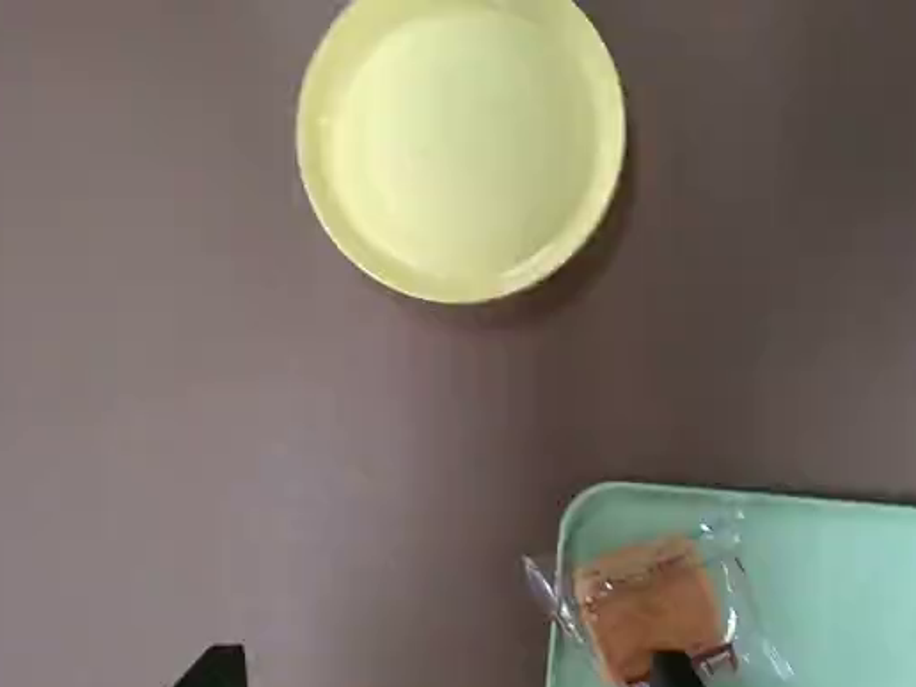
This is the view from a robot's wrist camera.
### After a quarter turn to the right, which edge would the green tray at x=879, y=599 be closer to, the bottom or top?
bottom

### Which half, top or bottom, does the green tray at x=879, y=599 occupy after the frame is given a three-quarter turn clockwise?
top

